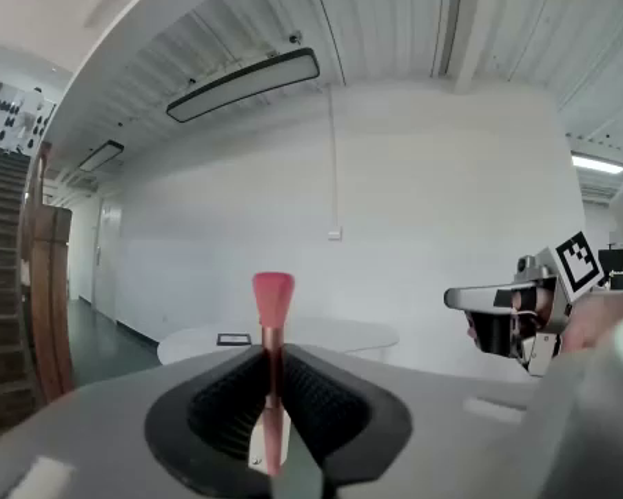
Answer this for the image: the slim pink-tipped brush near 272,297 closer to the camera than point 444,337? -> Yes.
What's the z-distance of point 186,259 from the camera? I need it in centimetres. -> Roughly 182.7 cm.
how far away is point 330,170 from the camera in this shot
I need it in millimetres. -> Roughly 1506 mm.
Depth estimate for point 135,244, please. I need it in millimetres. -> Roughly 2115 mm.
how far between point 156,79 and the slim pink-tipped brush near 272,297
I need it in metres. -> Roughly 2.213 m.
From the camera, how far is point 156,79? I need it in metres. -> Roughly 1.153 m.
